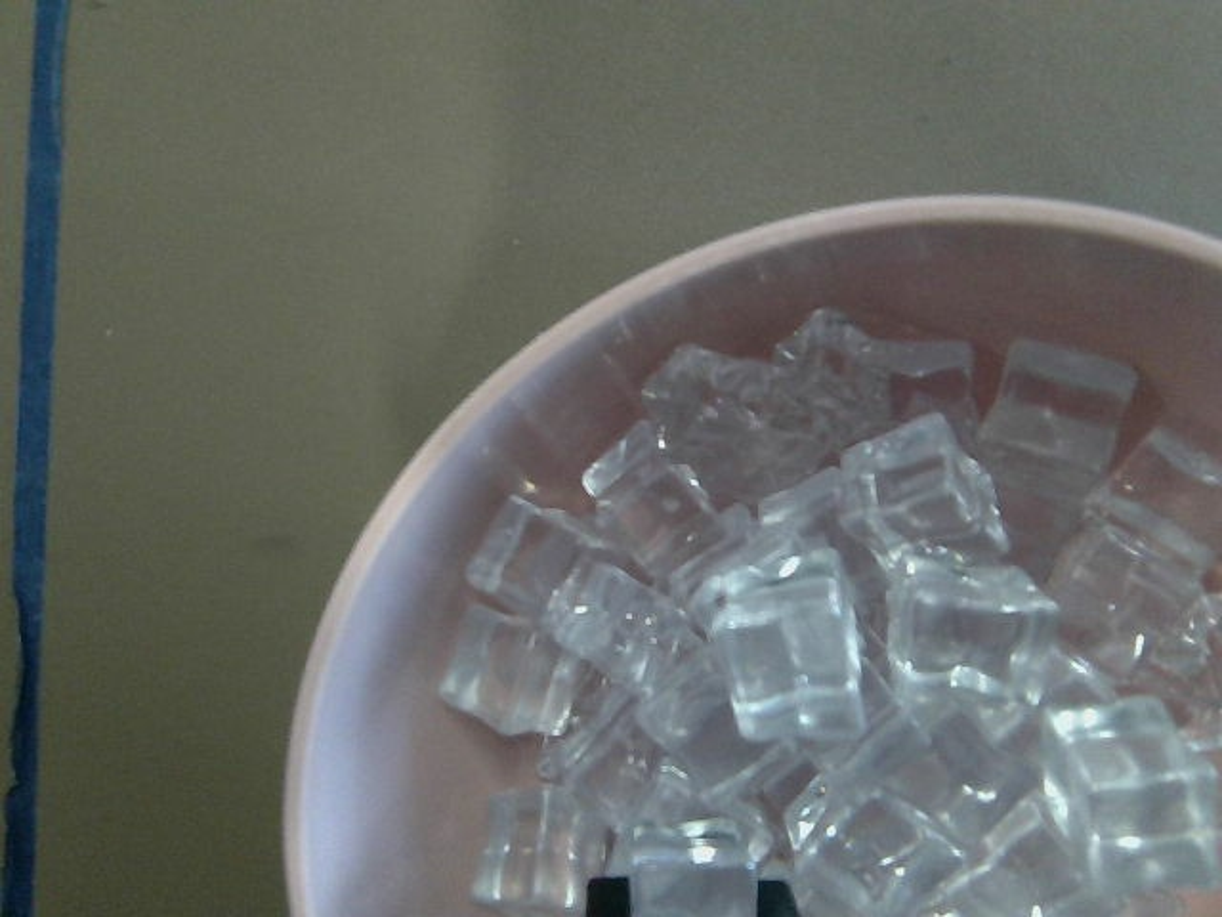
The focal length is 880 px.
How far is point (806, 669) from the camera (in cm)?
14.6
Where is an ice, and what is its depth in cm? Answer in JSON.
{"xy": [545, 849], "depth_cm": 18.8}
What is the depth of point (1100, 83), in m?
0.210
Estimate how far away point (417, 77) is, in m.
0.222
